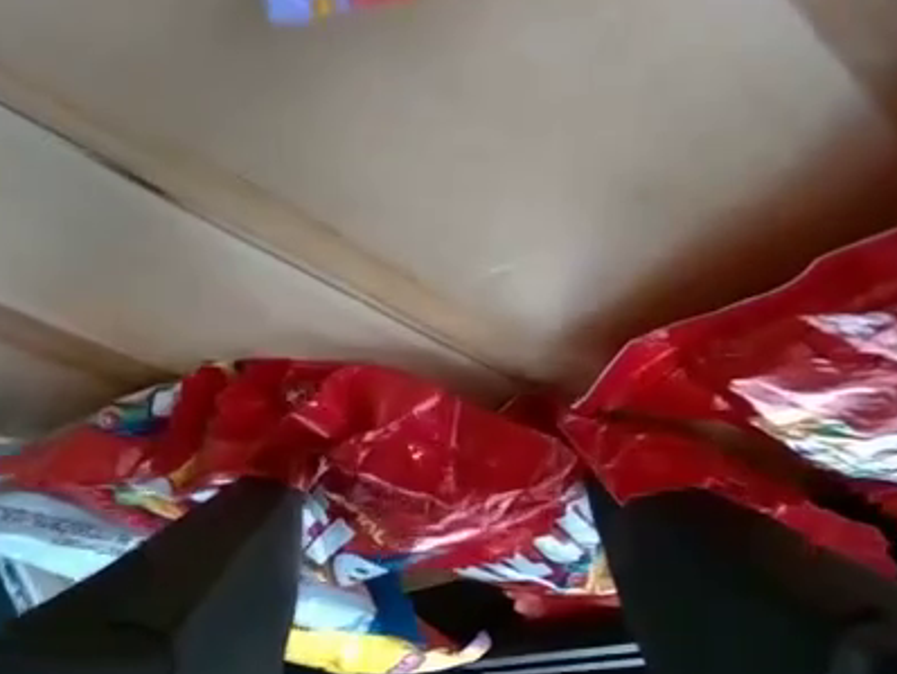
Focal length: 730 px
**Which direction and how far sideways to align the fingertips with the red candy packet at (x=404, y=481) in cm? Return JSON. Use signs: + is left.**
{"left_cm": 0.9}

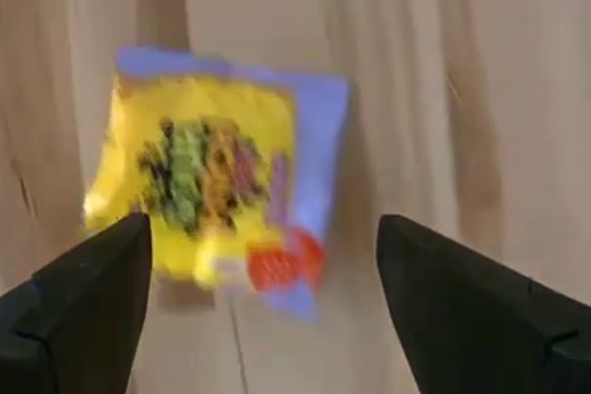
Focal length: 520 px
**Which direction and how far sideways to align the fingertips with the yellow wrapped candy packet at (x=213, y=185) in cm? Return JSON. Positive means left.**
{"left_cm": 1.4}

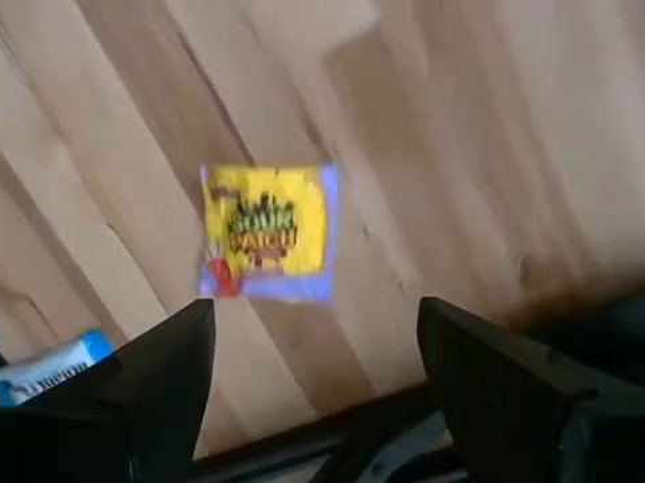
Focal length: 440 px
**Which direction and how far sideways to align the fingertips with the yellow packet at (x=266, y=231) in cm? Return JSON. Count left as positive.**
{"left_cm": 1.9}

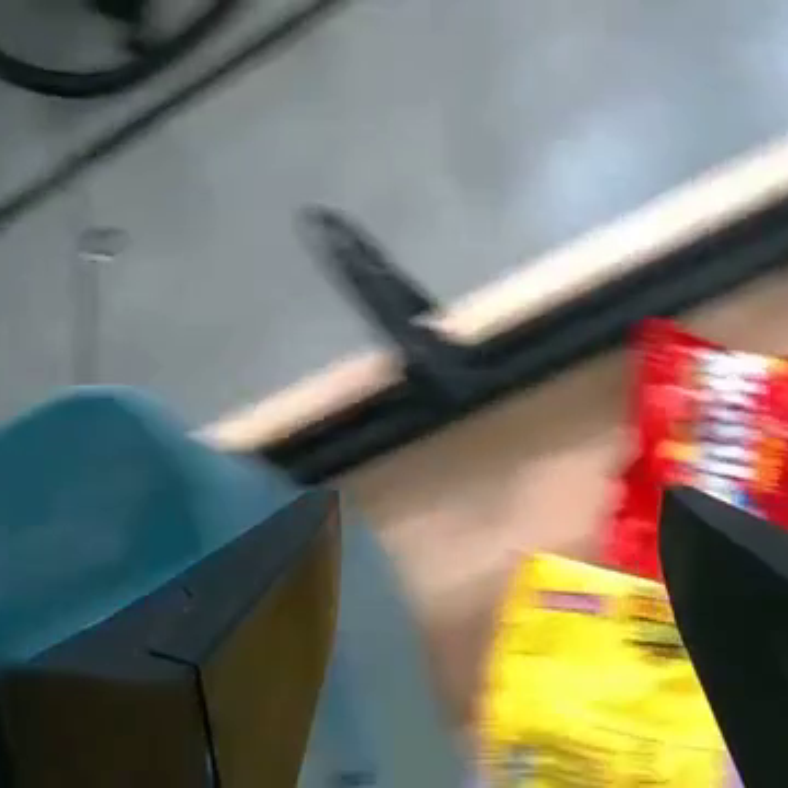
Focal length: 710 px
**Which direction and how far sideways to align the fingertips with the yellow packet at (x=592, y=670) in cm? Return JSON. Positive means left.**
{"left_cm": -3.0}

